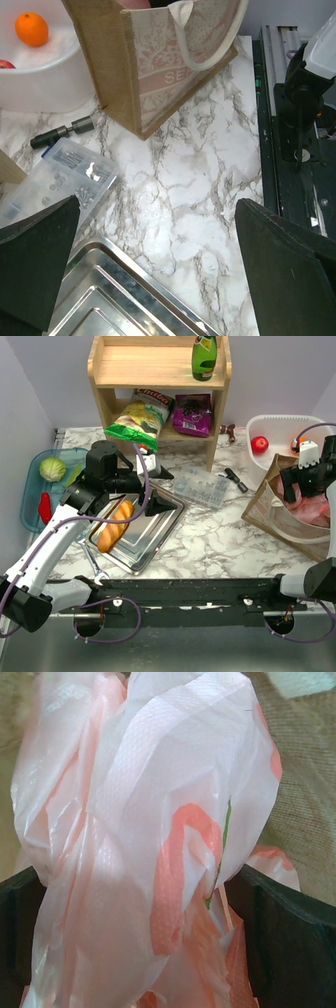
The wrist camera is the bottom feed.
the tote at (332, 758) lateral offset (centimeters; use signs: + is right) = +8.5
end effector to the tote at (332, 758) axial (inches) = 1.0
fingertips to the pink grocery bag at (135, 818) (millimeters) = 69
